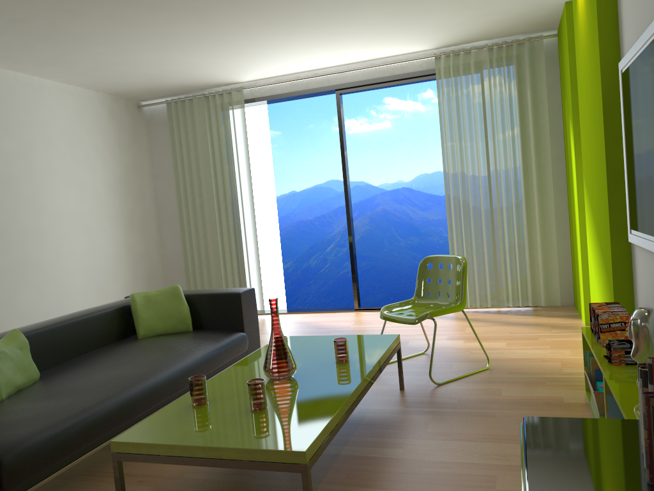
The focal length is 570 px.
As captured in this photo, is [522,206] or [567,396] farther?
[522,206]

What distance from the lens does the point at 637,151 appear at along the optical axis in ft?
8.68

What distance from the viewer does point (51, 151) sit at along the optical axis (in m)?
5.42

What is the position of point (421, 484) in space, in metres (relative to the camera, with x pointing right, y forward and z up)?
(0.39, 2.32, -0.98)

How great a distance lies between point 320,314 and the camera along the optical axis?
6316 mm

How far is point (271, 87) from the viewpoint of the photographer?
20.8 feet

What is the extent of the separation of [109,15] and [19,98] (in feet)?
5.70

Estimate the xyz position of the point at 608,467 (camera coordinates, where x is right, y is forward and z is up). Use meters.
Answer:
(0.58, 1.16, -0.45)

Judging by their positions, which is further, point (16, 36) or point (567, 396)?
point (16, 36)

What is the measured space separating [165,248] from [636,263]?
5.37 metres

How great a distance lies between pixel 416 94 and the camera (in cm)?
1193

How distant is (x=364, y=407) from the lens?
129 inches

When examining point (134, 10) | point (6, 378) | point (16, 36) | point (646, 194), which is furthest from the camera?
point (16, 36)

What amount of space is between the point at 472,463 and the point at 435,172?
9.95m

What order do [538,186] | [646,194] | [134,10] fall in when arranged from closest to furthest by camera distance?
1. [646,194]
2. [134,10]
3. [538,186]

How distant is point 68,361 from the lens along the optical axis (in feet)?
11.4

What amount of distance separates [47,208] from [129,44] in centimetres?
179

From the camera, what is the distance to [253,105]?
6557 millimetres

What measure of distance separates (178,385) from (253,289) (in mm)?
1211

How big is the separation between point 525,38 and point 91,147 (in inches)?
177

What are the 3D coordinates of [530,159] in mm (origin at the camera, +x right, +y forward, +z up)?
(1963, 5466, 829)

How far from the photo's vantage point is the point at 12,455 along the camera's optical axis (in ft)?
7.16

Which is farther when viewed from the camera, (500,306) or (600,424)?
(500,306)
